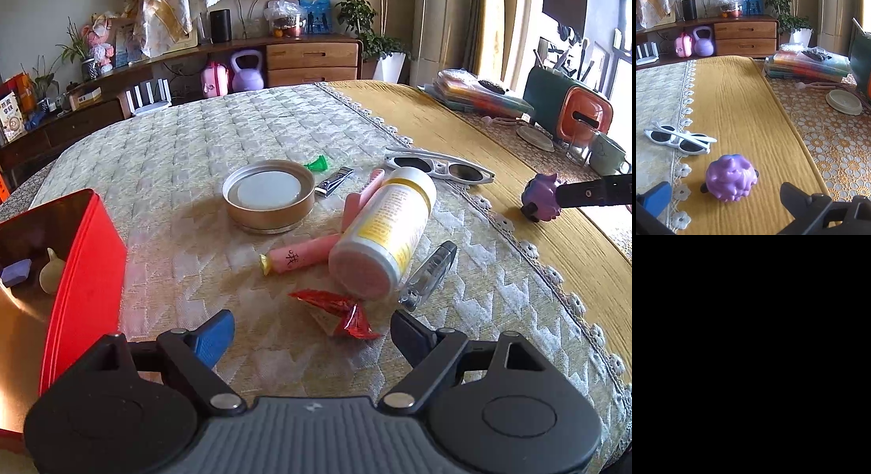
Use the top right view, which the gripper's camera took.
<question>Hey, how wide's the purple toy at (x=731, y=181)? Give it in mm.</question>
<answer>48 mm</answer>
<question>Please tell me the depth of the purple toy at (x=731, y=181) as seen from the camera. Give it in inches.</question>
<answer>7.0 in</answer>
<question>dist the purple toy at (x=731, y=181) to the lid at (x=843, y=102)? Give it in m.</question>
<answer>0.305 m</answer>
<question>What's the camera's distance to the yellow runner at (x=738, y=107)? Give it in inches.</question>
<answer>13.6 in</answer>
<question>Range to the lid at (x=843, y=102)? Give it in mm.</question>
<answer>337 mm</answer>
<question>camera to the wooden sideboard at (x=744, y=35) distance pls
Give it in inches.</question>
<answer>54.8 in</answer>
